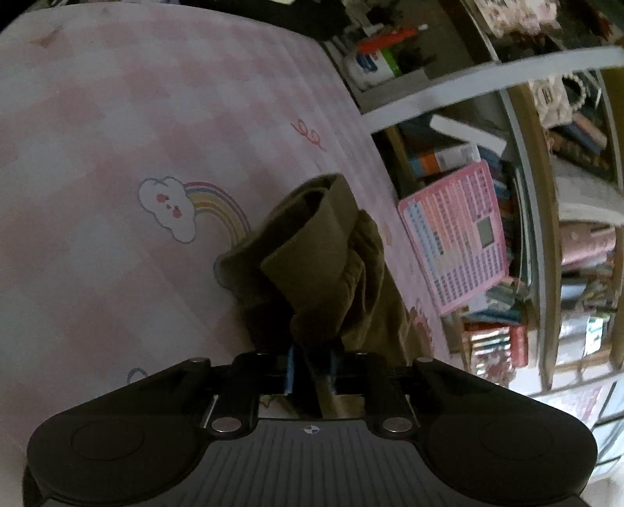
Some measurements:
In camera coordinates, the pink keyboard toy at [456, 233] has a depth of 21.0 inches.
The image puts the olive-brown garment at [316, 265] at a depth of 5.2 inches.
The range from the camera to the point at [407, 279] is 18.3 inches.
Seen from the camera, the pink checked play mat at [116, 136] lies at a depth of 4.4 inches.
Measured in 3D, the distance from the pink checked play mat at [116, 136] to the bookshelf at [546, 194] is 26.7 inches.
